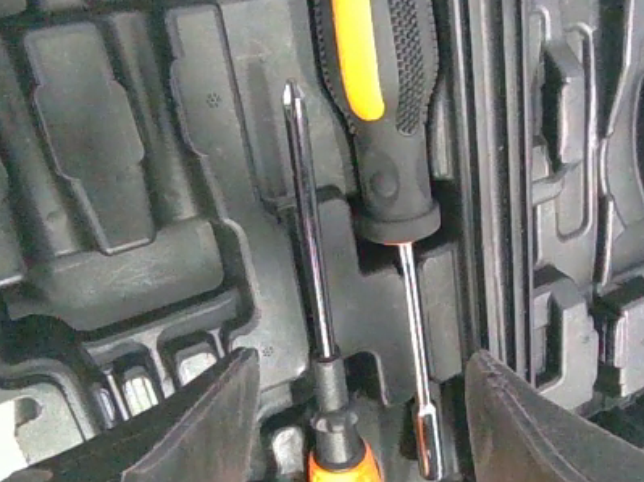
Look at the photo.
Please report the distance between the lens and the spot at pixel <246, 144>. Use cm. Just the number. 16.4
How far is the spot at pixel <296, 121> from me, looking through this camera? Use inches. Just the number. 6.6
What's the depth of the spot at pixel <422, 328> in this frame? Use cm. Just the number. 20.6
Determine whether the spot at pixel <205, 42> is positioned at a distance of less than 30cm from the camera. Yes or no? yes
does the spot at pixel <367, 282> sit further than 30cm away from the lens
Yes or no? no
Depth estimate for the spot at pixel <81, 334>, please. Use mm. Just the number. 171
